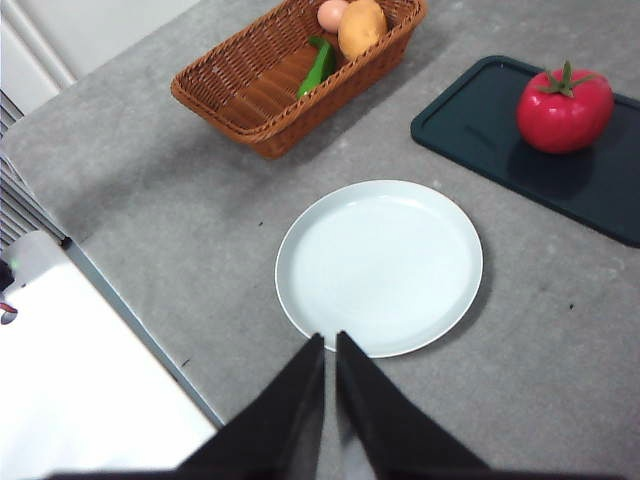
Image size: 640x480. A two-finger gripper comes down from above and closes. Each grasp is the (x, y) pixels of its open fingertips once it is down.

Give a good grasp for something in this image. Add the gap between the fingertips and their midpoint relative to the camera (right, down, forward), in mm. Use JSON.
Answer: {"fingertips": [[511, 106], [617, 118]], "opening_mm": 90, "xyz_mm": [217, -117, 419]}

